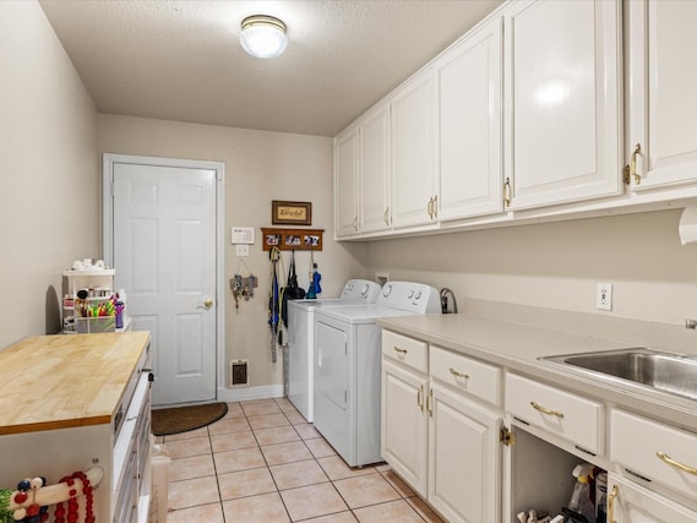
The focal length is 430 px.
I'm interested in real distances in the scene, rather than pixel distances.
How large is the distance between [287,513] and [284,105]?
267 cm

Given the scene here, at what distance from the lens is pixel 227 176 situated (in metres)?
3.78

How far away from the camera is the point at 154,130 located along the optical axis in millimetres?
3562

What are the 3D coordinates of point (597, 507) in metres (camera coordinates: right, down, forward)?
(0.84, 0.83, 1.48)

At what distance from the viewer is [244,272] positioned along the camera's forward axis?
3823 millimetres

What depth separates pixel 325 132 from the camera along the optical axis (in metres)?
3.98

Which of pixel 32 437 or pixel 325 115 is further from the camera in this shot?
pixel 325 115

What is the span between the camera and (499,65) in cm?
196

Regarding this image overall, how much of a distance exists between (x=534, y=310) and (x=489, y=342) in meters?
0.57

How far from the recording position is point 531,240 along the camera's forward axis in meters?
2.27

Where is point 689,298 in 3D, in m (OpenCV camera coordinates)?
(1.21, 0.13, 1.56)

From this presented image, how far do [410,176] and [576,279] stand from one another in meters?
1.15

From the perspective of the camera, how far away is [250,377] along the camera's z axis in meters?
3.85

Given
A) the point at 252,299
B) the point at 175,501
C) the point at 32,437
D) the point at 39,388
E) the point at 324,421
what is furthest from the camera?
the point at 252,299

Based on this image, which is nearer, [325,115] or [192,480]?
[192,480]

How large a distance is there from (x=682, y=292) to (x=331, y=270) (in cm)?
286

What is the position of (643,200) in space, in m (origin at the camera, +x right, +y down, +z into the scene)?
(0.95, -0.20, 1.40)

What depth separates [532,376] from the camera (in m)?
1.47

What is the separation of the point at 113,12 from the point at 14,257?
124 cm

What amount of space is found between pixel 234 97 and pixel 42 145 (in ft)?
4.57

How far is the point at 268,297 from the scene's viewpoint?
3.90 meters

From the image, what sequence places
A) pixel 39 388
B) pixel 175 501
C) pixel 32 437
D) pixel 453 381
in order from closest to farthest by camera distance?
pixel 32 437, pixel 39 388, pixel 453 381, pixel 175 501

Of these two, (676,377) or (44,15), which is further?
(44,15)
